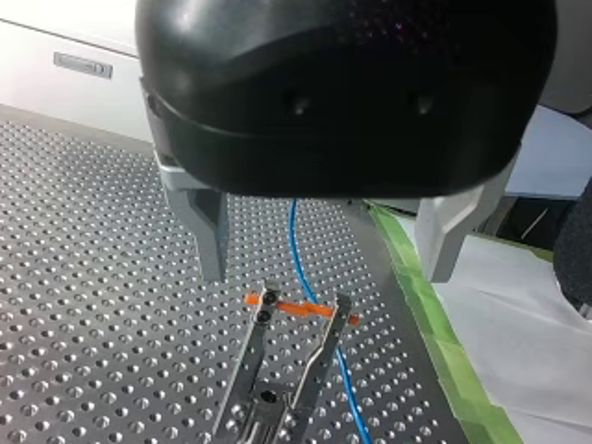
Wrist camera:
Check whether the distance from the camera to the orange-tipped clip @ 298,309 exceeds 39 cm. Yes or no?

no

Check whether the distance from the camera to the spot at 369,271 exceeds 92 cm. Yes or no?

no

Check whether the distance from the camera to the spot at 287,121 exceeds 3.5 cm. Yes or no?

yes

